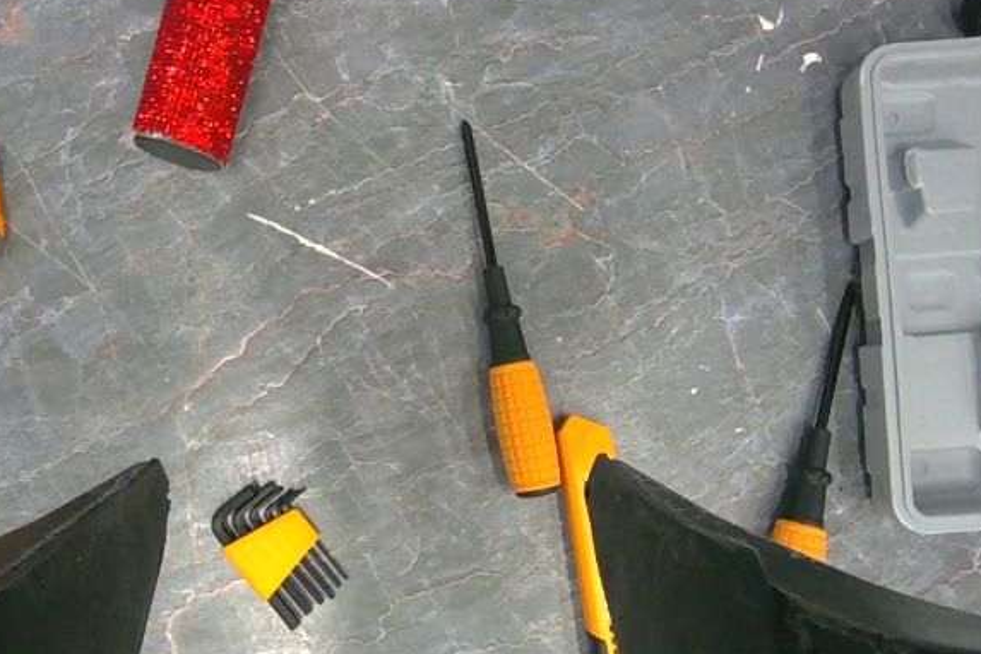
The lateral correction needed for the grey case located at 968,112 is to the right.
Compared with the fingertips, the red glittery cylinder located at 177,112 sits off to the side by 78 millimeters to the left.
Right now, the screwdriver located at 519,401 is 162 millimeters from the gripper tips.
